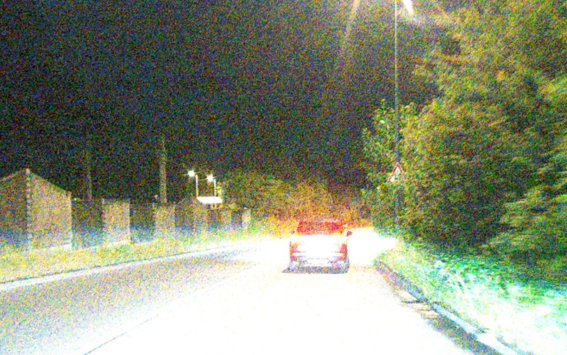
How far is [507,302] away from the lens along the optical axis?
12.3 metres

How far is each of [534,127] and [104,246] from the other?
22998mm

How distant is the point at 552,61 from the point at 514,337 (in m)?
3.31

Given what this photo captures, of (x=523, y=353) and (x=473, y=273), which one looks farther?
(x=473, y=273)

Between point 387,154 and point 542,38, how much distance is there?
1330 inches

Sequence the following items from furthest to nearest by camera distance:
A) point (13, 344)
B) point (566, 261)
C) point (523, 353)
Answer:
point (13, 344) → point (523, 353) → point (566, 261)

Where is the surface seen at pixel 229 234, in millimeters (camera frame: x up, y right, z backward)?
(-3031, -2945, -57219)

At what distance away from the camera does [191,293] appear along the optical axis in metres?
21.8

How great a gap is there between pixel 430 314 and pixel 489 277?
4.99ft

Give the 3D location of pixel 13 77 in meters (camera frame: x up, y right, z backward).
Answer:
(7.09, -20.25, -77.85)

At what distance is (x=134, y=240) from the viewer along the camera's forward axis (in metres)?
40.2

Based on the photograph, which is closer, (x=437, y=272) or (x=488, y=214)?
(x=488, y=214)

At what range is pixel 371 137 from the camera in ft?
155

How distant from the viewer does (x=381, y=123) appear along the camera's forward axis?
4716cm

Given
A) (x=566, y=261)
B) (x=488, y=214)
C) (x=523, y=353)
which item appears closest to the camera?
(x=566, y=261)

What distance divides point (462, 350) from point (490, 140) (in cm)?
305

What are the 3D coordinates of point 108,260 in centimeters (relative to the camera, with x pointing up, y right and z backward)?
(-248, -548, -3234)

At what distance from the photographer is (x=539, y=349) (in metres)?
10.9

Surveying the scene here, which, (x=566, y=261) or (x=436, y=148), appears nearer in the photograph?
(x=566, y=261)

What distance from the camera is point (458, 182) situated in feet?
54.6

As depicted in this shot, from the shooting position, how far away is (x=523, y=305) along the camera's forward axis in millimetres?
11998

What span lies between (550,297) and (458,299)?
6.46 meters

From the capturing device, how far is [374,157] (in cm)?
4708
